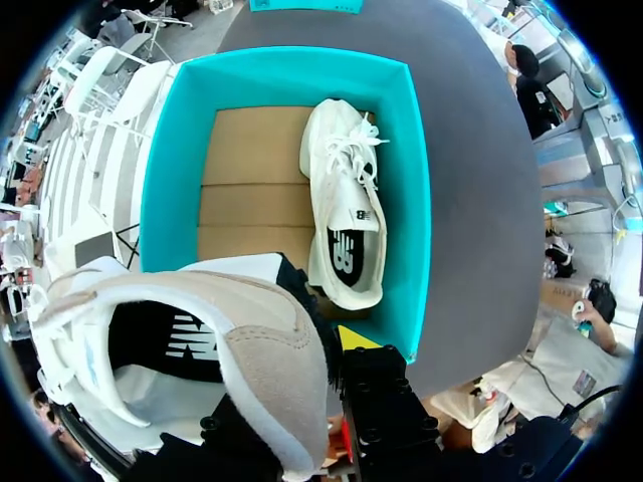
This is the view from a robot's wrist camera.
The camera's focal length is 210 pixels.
### The point at column 439, row 398 vs the point at column 489, row 241: is the first one farther from the camera?
A: No B: Yes
B: Yes

### How far does the point at column 484, row 164 sit from the point at column 241, row 105?
A: 107.8 cm B: 25.1 cm C: 52.0 cm
C: 52.0 cm

### i need the depth for the point at column 252, row 261
A: 2.9 cm B: 11.9 cm C: 1.4 cm D: 5.9 cm
B: 11.9 cm

### Distance from camera to the point at column 439, row 393 minus distance to the point at column 241, row 105: what is it?
A: 5.2 cm B: 7.7 cm
B: 7.7 cm

### From this vantage point, how far off is the point at column 399, row 162?
A: 16.3 cm B: 24.1 cm
B: 24.1 cm

### Work out how far the point at column 399, row 162 is from the point at column 489, row 241.
A: 20.9 cm B: 31.4 cm
B: 31.4 cm

### What's the z-distance of the point at column 484, row 164 from the camera?
A: 55.3 cm B: 35.3 cm
B: 35.3 cm

